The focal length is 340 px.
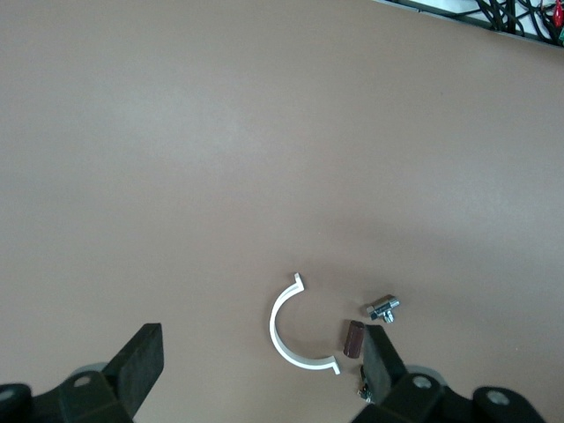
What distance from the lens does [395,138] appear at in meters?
0.59

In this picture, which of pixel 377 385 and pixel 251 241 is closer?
pixel 377 385

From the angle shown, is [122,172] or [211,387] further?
[211,387]

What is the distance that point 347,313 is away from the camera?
635 millimetres

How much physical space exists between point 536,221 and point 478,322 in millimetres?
210

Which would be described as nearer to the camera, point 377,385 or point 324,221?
point 377,385

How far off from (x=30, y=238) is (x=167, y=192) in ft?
0.93

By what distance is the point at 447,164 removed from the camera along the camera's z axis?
597mm

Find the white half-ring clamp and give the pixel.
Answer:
(274, 329)

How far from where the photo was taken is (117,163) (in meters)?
0.62

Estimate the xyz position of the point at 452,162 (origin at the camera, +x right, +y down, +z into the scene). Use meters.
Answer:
(0.294, -0.092, 0.596)

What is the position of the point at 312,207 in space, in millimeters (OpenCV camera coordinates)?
(50, -14, 615)

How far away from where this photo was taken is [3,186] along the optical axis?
0.63m

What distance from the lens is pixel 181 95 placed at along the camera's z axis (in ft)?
1.97

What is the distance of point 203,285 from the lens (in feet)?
2.10

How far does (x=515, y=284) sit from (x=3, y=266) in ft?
3.16

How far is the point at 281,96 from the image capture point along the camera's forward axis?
594 mm

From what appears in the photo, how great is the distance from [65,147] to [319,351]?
60.3cm
